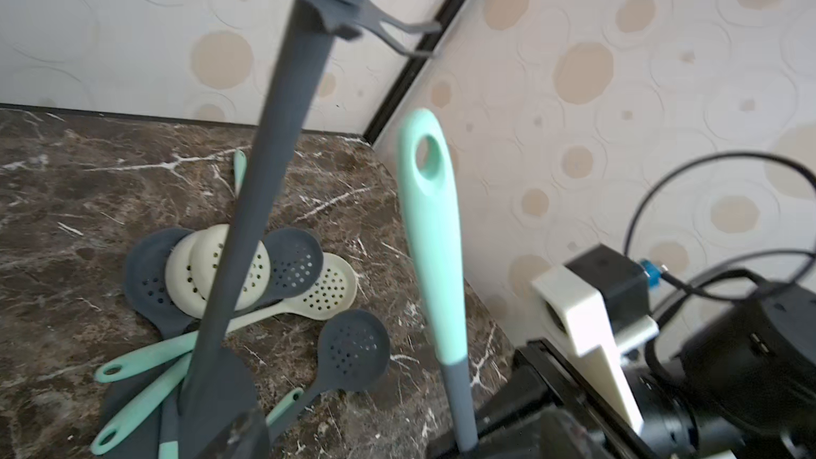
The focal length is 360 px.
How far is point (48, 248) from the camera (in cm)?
38.3
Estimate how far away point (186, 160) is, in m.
0.567
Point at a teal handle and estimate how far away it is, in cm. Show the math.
Location: (427, 193)
Edges: (408, 240), (459, 234)
Apparent size = √((459 − 408)² + (240 − 234)²) = 51 px
True size ≈ 1.8 cm
Depth = focal length × true size / apparent size = 360 × 1.8 / 51 = 12.7 cm
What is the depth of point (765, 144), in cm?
54.1
